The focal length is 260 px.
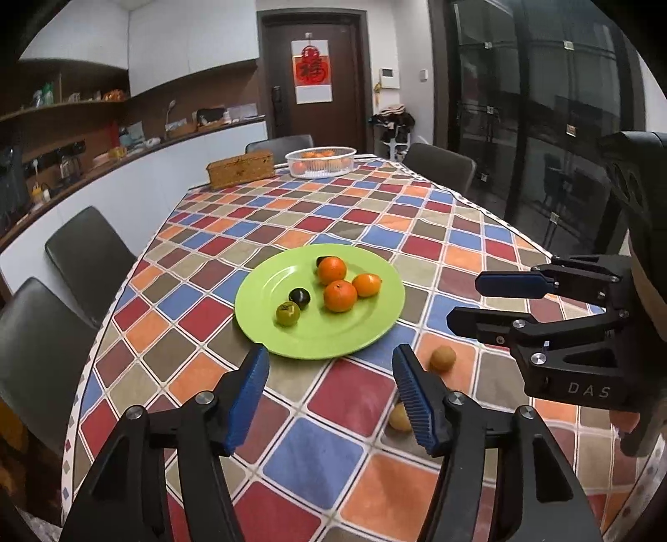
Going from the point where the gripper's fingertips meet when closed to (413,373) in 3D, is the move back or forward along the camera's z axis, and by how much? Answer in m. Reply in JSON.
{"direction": "back", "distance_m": 0.037}

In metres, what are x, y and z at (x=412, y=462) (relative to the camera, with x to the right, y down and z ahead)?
(0.069, 0.152, 0.172)

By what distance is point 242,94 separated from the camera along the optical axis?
157.4cm

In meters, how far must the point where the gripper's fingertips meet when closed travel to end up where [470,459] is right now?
0.091

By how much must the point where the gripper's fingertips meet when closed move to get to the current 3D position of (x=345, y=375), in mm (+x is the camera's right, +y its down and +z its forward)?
(15, 59, 120)

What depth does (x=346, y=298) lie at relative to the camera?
30.2cm

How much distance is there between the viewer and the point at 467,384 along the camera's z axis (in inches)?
8.85

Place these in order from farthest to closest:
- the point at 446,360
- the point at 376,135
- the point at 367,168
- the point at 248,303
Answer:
the point at 376,135 > the point at 367,168 > the point at 248,303 > the point at 446,360

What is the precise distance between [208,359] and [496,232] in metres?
0.589

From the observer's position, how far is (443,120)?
5.006 feet

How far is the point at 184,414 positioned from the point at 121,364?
0.323 metres

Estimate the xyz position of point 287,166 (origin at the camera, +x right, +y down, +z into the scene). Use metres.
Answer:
(-0.190, -0.511, 1.029)

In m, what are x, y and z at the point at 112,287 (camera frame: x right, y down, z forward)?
(-0.836, 0.014, 0.720)

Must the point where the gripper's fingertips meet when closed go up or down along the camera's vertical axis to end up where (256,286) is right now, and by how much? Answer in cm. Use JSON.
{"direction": "up", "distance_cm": 3.1}

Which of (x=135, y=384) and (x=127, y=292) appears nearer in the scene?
(x=135, y=384)

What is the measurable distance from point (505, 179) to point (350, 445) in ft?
5.760

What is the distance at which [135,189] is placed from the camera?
1141 mm

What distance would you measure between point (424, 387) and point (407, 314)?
234 millimetres

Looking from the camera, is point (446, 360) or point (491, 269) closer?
point (446, 360)

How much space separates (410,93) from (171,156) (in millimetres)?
2036

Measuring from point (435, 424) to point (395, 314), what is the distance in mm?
223

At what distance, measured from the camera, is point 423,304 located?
32.2cm

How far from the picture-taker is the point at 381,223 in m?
0.512

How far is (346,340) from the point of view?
10.47 inches

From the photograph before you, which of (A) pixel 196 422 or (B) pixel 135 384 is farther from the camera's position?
(B) pixel 135 384

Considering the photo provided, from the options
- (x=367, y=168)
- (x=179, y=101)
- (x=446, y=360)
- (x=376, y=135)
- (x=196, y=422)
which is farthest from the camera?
(x=376, y=135)

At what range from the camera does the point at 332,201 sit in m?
0.635
